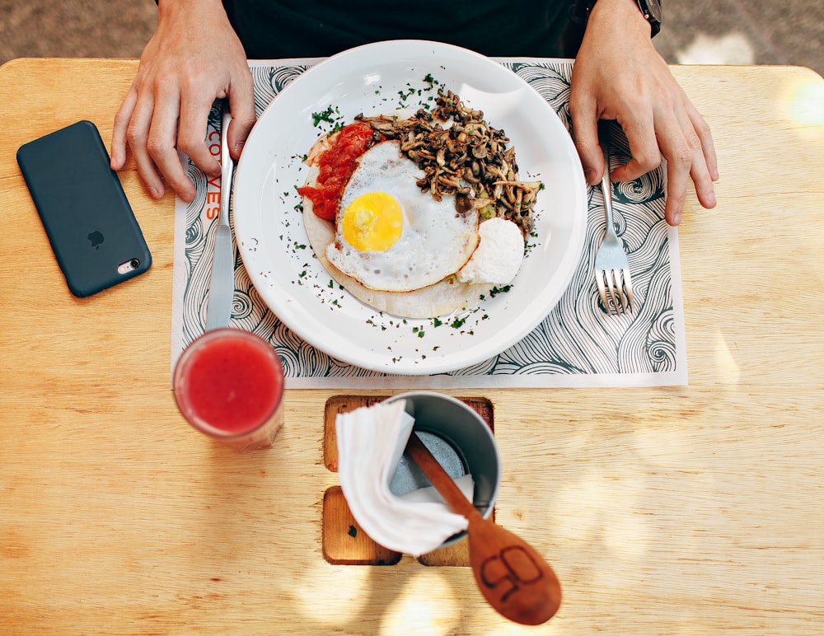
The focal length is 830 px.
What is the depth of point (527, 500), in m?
0.678
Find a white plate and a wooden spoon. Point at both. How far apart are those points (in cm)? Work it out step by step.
White plate: pixel (381, 95), depth ≈ 73.1 cm
Wooden spoon: pixel (497, 554), depth ≈ 52.0 cm
Difference in the image plane ≈ 35.2 cm
Depth difference = 73.1 − 52.0 = 21.1 cm
Total distance = √(difference in the image plane² + depth difference²) = √(35.2² + 21.1²) = 41.0 cm
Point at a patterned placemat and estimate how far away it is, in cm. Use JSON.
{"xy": [538, 352], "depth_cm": 70.5}
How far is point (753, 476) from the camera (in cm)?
68.5
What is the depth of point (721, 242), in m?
0.726
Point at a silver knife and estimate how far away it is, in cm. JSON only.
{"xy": [222, 243], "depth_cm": 70.7}
